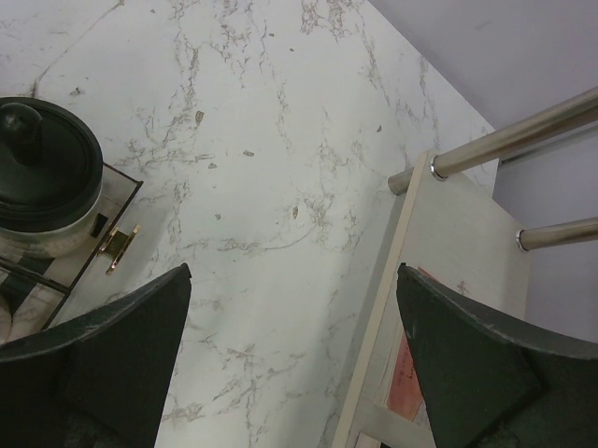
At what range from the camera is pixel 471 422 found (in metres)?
0.09

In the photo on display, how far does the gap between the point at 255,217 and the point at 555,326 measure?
385 mm

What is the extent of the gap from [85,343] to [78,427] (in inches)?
0.65

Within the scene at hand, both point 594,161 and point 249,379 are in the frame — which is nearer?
point 249,379

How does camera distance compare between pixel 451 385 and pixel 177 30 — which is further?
pixel 177 30

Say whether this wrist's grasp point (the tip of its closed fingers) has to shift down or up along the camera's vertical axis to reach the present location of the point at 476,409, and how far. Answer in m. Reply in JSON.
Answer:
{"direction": "down", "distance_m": 0.022}

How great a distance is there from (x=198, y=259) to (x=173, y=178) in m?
0.07

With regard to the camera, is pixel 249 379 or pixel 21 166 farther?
pixel 249 379

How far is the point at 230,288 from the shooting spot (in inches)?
12.57

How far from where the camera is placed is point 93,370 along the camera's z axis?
0.08m

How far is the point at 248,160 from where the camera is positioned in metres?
0.36

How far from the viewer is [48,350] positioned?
70 mm

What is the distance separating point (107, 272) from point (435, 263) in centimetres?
29.3

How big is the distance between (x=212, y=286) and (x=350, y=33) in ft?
1.22

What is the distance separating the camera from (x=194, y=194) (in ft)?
1.05

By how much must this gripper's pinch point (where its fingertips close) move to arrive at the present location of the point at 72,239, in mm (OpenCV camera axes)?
(-138, -12, 76)

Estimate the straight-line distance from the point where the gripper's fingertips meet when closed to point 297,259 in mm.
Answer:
211

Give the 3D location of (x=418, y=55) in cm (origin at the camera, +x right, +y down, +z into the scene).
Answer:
(17.9, -25.1, 53.8)

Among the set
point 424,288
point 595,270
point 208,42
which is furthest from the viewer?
point 595,270

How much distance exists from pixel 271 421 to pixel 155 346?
239 millimetres

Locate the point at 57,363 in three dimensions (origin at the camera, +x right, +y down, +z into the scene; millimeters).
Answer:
(-45, 26, 67)

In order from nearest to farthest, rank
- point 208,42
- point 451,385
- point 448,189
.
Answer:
1. point 451,385
2. point 208,42
3. point 448,189

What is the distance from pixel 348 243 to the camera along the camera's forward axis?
0.40 meters

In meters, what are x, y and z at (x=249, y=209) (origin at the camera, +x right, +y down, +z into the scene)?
(-0.046, -0.014, 0.345)

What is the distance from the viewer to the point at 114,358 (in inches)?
3.46

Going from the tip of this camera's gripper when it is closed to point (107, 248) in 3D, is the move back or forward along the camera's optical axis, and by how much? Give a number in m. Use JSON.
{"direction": "forward", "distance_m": 0.108}

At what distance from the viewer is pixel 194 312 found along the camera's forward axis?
0.985 ft
